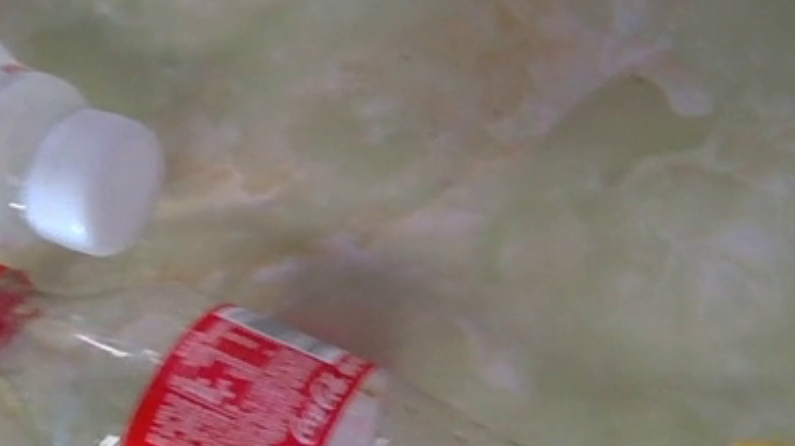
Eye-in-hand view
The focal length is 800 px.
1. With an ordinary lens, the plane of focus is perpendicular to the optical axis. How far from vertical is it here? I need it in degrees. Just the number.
77
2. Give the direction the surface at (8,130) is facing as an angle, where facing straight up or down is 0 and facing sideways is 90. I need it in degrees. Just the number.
32
